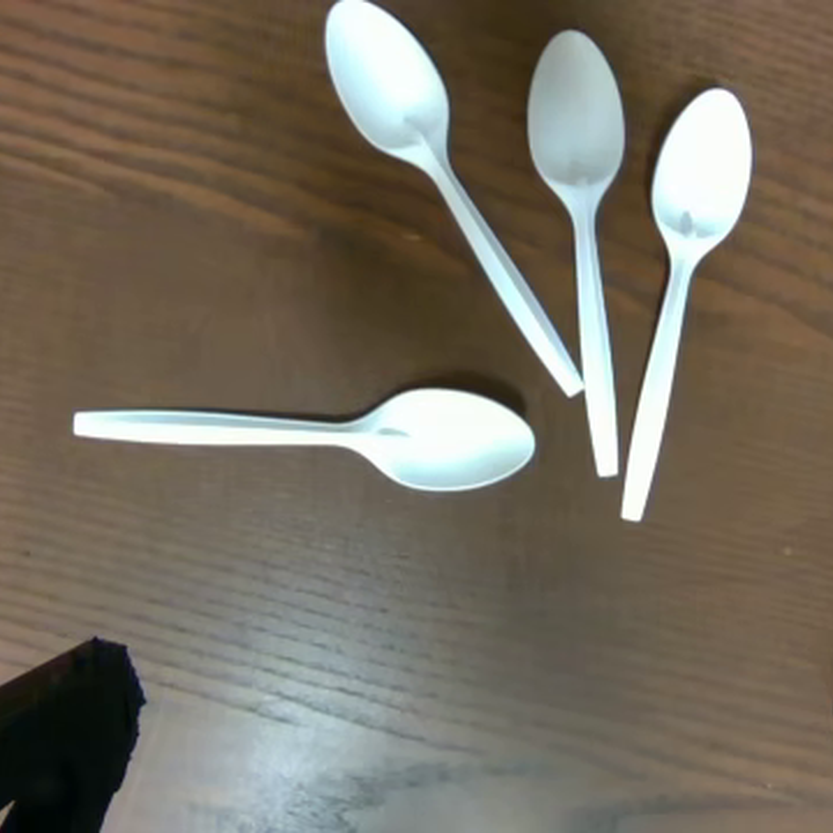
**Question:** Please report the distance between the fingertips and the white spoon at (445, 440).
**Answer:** I estimate 18.8 cm.

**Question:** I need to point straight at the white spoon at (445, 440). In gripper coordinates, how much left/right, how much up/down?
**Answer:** Move 1.3 cm left and 6.0 cm down.

